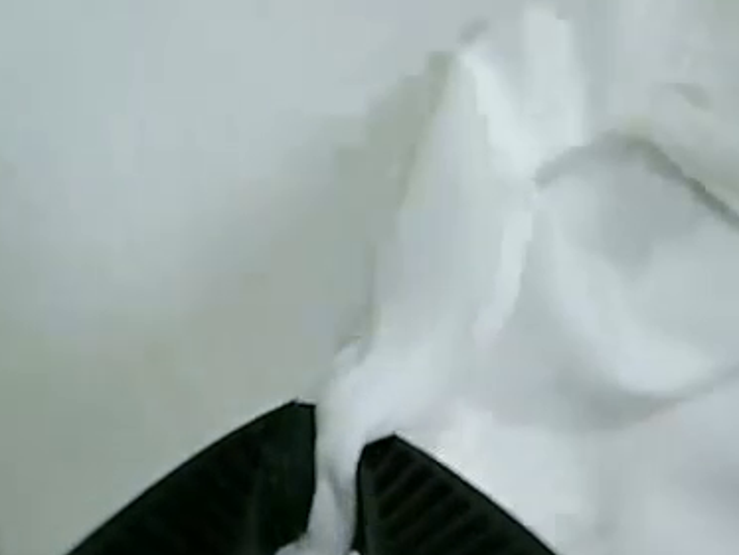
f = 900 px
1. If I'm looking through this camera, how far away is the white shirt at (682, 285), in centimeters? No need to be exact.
18 centimeters or so.
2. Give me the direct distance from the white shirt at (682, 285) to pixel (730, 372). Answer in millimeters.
About 19 millimeters, straight-line.
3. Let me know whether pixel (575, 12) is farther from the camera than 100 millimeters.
Yep.
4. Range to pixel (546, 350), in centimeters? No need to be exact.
I'd say 18 centimeters.
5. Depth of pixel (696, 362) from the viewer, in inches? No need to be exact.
I'd say 7 inches.
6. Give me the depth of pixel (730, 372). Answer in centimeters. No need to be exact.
Depth: 17 centimeters.
